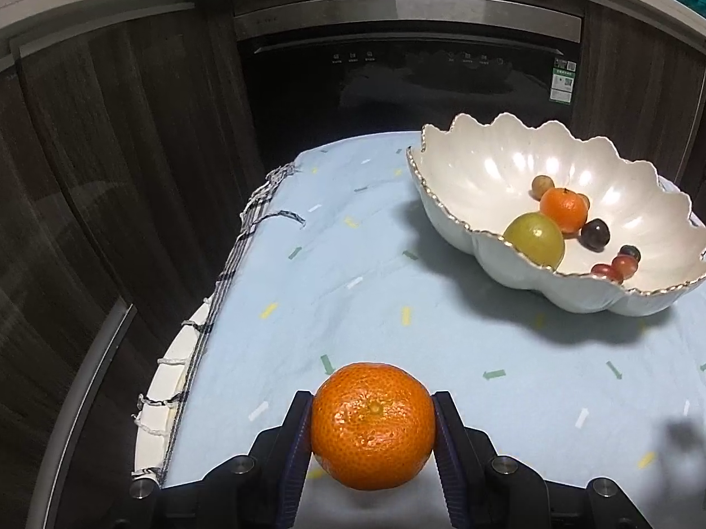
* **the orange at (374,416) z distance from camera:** 9.6 cm
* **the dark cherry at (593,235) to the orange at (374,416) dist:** 26.5 cm
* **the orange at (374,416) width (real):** 3.7 cm
